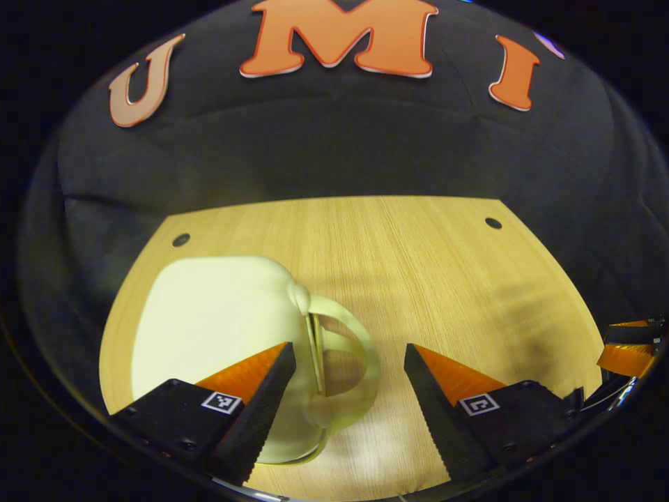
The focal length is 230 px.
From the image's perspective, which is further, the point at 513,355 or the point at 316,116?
the point at 316,116

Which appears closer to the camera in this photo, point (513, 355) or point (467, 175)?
point (513, 355)

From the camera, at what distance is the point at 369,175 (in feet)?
1.832

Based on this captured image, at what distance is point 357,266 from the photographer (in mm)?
448

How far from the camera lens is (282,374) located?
0.383ft

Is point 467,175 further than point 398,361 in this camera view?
Yes

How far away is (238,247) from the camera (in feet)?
1.675

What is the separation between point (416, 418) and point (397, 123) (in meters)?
0.640

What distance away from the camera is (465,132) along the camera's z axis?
429 mm

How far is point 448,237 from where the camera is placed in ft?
1.655

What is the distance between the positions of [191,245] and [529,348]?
2.705 ft

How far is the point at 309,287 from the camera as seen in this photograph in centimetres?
41.4

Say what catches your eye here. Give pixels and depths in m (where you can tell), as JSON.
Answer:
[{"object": "small pale yellow-green suitcase", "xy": [213, 314]}, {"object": "wooden table", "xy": [436, 279], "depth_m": 0.408}]

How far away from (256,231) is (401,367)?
18.70 inches

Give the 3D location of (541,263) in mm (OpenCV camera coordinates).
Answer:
(554, 37, 408)

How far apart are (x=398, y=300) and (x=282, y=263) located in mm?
253

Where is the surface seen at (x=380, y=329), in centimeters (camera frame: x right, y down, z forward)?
(7.3, 14.5, 33.7)

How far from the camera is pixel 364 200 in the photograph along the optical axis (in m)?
0.641
